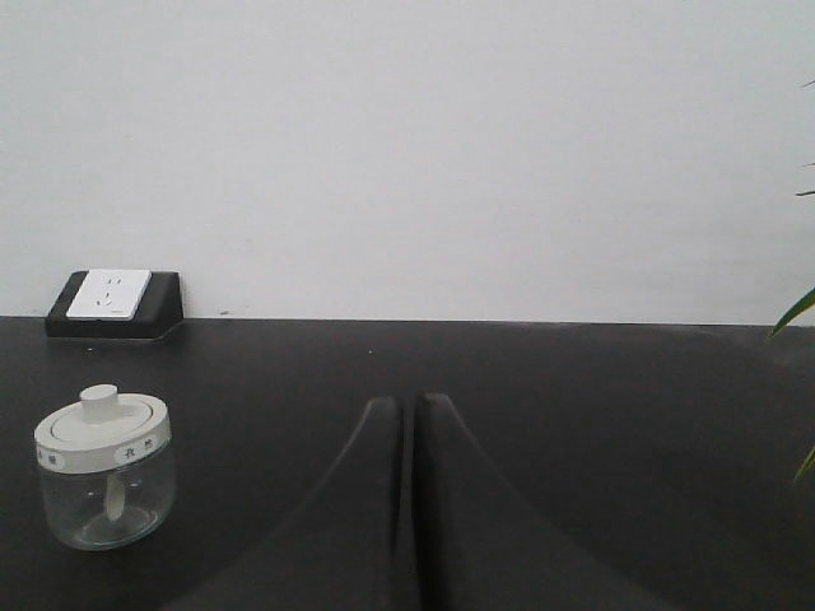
Suppose a person claims the lid is farther from the lens than the wall socket. Is that person wrong or right? wrong
Relative to the wall socket, is steering to the right a move toward or away from it? away from
If the camera's view of one object were obstructed by the other after lining them up, which would be getting obstructed, the lid or the wall socket? the wall socket
